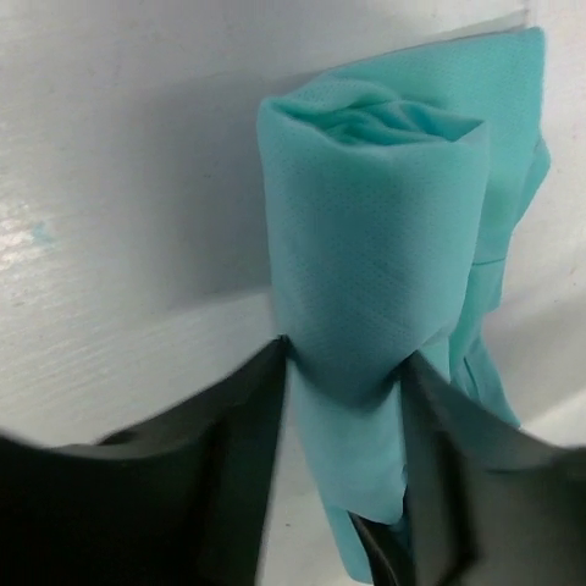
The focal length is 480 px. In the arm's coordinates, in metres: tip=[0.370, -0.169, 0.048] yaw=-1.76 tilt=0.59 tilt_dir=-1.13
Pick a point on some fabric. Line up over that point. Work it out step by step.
Fabric: at (405, 159)
Spot straight below the gripper: (343, 352)
Offset right in the image ≈ 0.008 m
Offset up in the image ≈ 0.064 m
Image right, in the arm's axes = (cos(yaw), sin(yaw)) = (cos(-1.76), sin(-1.76)) = (-0.188, -0.982)
Image up, in the arm's axes = (-sin(yaw), cos(yaw)) = (0.982, -0.188)
Move = offset right × image right + offset up × image up = 0.008 × (-0.188, -0.982) + 0.064 × (0.982, -0.188) = (0.061, -0.020) m
Target = tip + move = (0.370, -0.169) + (0.061, -0.020) = (0.431, -0.189) m
Length of the move = √(0.061² + (-0.020)²) = 0.064 m
Lined up already (within 0.02 m)? 0.064 ≥ 0.02, so no
